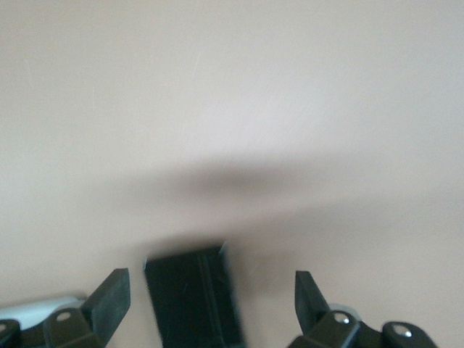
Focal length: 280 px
> need the TCP aimed at the phone at (193, 297), camera frame up or down?
down
> how far ahead of the gripper tips is the phone at (193, 297) along its axis
Measure in cm.
6.4 cm
> Give the lateral move that would center the gripper on the phone at (193, 297). Measure in cm.
left 2.3 cm
